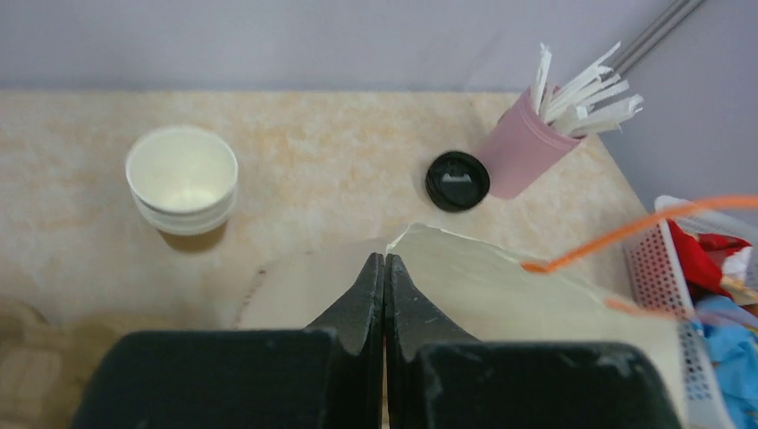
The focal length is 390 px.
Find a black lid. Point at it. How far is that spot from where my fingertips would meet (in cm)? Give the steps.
Where the fingertips would meet: pixel (385, 265), depth ~ 14.9 cm
Black lid: pixel (456, 174), depth ~ 58.4 cm
Ahead = object depth - fingertip depth = 58.4 - 14.9 = 43.5 cm
Right of the fingertips ~ 10.7 cm
Down from the fingertips ~ -8.0 cm
Total distance = sqrt(ahead**2 + right**2 + down**2) = sqrt(43.5**2 + 10.7**2 + (-8.0)**2) = 45.5 cm
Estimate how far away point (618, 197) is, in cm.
73.8
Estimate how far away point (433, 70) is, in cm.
66.8
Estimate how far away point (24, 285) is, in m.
0.365
